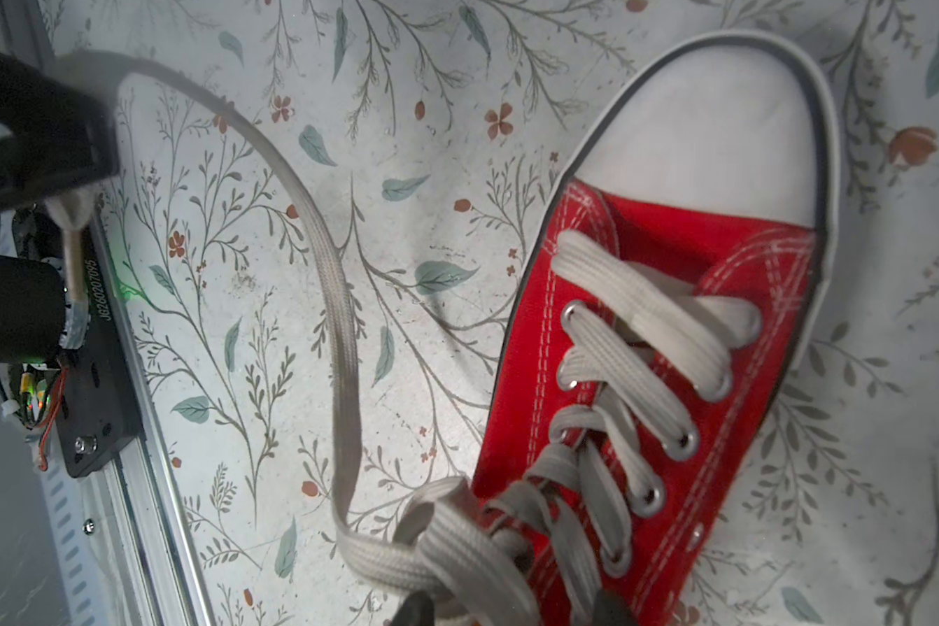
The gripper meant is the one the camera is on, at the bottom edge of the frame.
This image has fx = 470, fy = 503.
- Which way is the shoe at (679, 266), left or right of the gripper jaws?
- Right.
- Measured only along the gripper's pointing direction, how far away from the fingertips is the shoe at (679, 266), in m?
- 0.062 meters.
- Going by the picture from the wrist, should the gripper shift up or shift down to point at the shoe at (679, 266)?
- Up.
